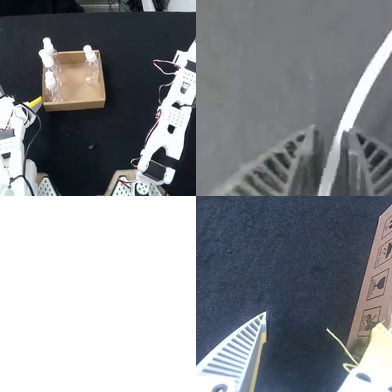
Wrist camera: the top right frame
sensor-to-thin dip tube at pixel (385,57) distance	0.135 m
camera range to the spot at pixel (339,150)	0.126 m
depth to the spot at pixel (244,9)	0.147 m
